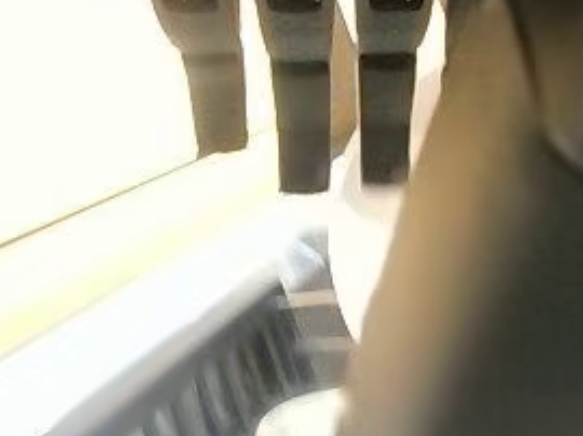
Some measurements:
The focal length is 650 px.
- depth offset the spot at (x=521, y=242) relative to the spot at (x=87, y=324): -347 mm
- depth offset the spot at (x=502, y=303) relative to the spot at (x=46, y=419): -287 mm
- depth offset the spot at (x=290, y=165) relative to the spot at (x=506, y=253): 95 mm
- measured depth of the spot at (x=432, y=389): 71 mm
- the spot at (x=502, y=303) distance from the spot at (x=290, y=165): 97 mm
